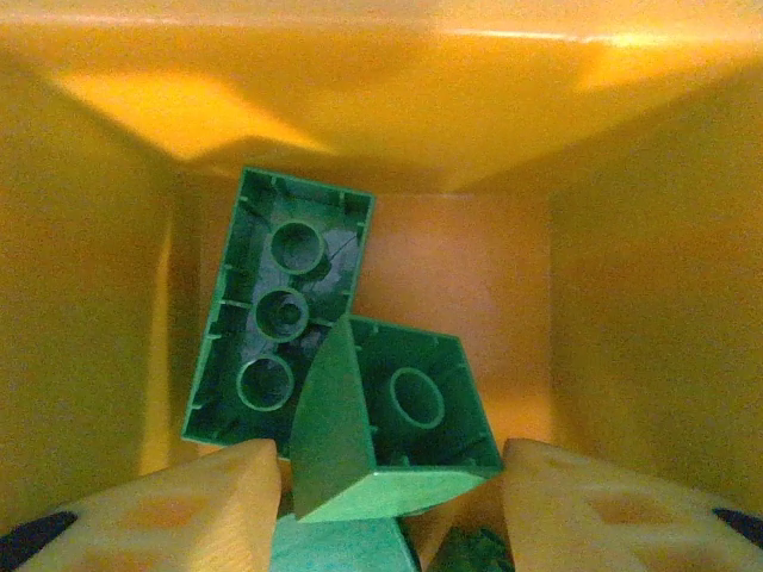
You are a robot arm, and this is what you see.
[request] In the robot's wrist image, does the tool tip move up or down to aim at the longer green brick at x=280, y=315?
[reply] up
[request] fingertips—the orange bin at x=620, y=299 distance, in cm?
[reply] 6
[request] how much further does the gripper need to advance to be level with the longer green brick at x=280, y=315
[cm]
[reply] 3
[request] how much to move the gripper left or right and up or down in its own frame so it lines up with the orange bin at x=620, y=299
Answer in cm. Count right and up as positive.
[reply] 5, 3
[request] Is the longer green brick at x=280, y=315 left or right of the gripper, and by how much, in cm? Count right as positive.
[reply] -3
